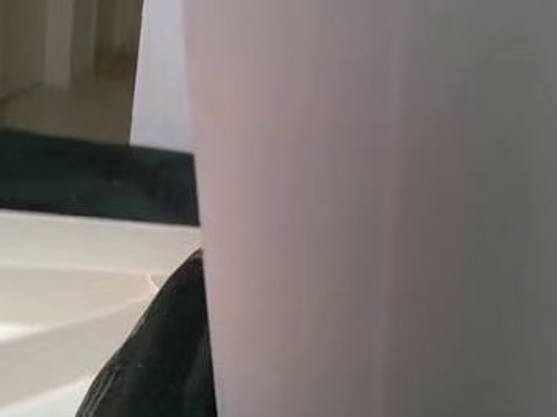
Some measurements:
### Is pixel (385,0) further away from the camera than pixel (140,107)? True or false?
false

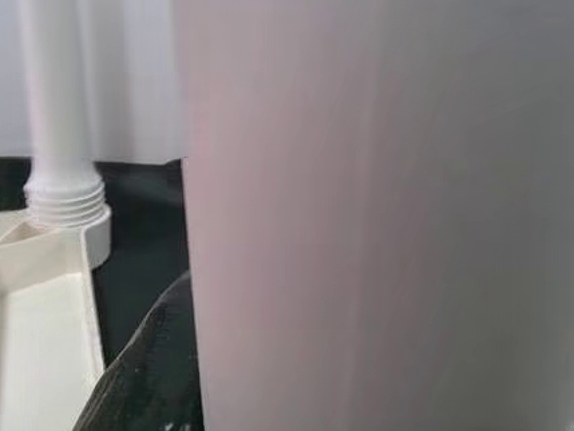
### Is pixel (105,7) further away from the camera than pixel (155,337)? True or false?
true

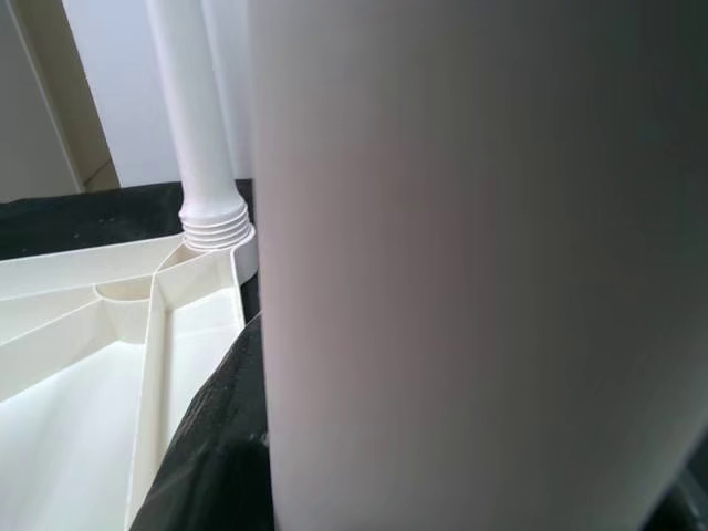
### Is pixel (627,144) further away from the camera than pixel (51,438)? True or false?
false

